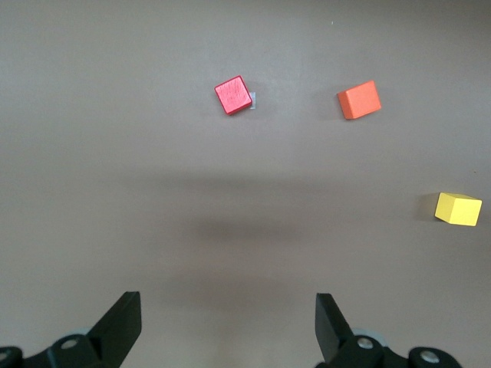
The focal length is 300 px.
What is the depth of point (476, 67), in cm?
52.8
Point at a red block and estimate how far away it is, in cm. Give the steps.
Pixel: (232, 95)
Edge pixels: (226, 80), (240, 109)
Apparent size = √((240 - 226)² + (109 - 80)²) = 32 px
True size ≈ 5.2 cm
Depth = focal length · true size / apparent size = 300 · 5.2 / 32 = 48.8 cm
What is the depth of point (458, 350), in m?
0.654
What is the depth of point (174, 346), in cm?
65.4
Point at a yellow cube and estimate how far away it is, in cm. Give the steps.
Pixel: (459, 209)
Edge pixels: (454, 224), (461, 194)
Apparent size = √((461 - 454)² + (224 - 194)²) = 31 px
True size ≈ 5.7 cm
Depth = focal length · true size / apparent size = 300 · 5.7 / 31 = 55.2 cm
